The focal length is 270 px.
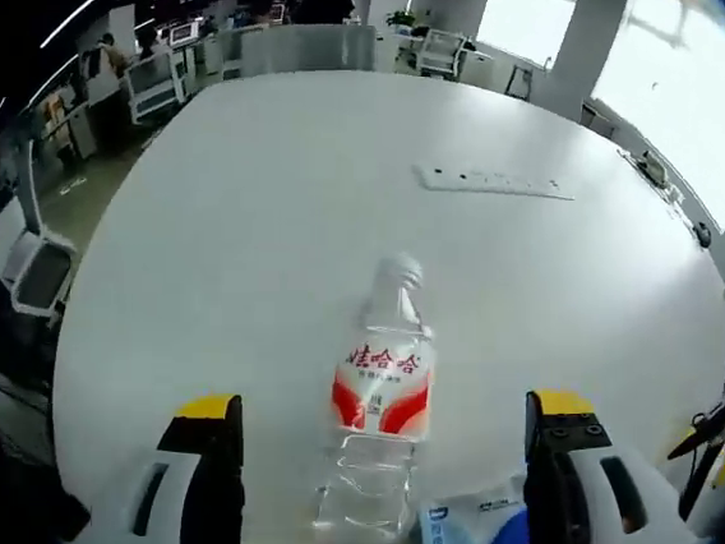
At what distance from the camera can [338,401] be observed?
114 mm

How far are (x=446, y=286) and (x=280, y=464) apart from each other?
18.3 centimetres

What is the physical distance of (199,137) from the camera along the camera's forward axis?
347mm

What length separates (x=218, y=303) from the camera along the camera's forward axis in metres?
0.190

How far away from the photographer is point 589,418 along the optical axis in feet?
0.181

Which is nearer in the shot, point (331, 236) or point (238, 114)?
point (331, 236)

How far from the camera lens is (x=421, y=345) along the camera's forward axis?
0.129m

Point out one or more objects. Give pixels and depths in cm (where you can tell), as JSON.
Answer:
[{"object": "white table", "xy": [225, 254], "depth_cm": 21.7}, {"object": "water bottle", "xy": [381, 415]}]

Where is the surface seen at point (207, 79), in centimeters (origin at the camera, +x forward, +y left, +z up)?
(242.1, 210.2, 250.9)

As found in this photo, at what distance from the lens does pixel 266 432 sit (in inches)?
5.55

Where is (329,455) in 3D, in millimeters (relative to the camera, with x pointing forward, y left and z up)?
(136, 22, -111)

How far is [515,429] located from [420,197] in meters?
0.241

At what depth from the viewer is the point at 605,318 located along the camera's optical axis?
0.206 metres

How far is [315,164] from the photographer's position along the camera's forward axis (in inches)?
11.92

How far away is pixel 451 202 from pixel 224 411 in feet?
0.921

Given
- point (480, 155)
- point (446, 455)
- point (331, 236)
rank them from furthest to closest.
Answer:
point (480, 155)
point (331, 236)
point (446, 455)

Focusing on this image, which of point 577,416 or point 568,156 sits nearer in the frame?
point 577,416

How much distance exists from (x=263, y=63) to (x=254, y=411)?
2.928ft
